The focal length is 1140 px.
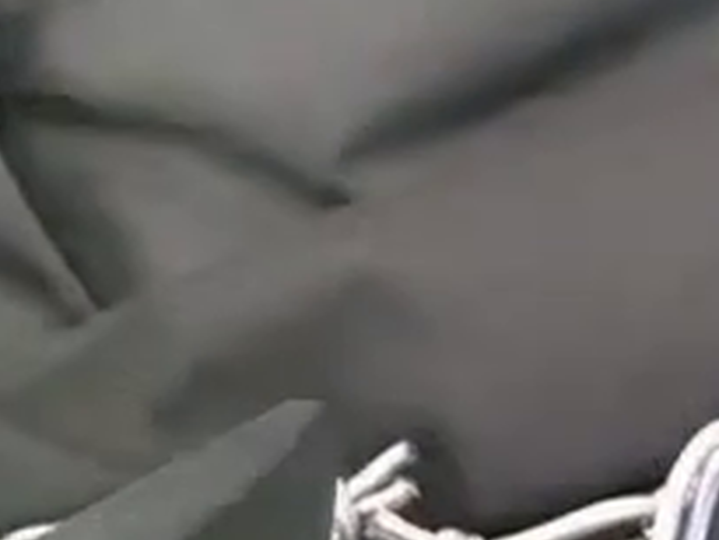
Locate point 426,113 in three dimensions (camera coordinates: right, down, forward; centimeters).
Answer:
(1.2, -2.8, 20.4)

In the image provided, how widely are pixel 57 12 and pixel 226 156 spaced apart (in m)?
0.048

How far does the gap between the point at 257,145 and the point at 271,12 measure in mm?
25

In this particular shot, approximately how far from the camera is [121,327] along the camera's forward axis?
196 mm

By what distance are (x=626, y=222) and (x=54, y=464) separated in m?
0.093

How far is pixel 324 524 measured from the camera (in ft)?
0.336

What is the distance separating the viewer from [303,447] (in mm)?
96

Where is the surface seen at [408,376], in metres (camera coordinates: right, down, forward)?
(0.008, 0.017, 0.180)

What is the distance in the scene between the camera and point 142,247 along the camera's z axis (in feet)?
0.722

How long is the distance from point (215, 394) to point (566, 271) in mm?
59

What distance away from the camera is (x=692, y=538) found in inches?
5.38

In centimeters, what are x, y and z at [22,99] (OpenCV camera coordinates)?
(-6.3, -3.3, 23.7)

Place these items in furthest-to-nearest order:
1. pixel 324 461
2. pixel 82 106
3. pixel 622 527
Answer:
1. pixel 82 106
2. pixel 622 527
3. pixel 324 461

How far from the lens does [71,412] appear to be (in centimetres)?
18.7

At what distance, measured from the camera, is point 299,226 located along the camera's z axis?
21.1 centimetres

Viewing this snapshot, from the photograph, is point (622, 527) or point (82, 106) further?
point (82, 106)

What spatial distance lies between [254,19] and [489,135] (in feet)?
0.167

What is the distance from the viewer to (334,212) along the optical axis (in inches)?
8.06

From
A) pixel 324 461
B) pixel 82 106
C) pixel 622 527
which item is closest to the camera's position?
pixel 324 461

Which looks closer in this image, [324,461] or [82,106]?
[324,461]

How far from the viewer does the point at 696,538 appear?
5.39 inches

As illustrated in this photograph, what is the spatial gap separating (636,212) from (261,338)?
6.3 centimetres
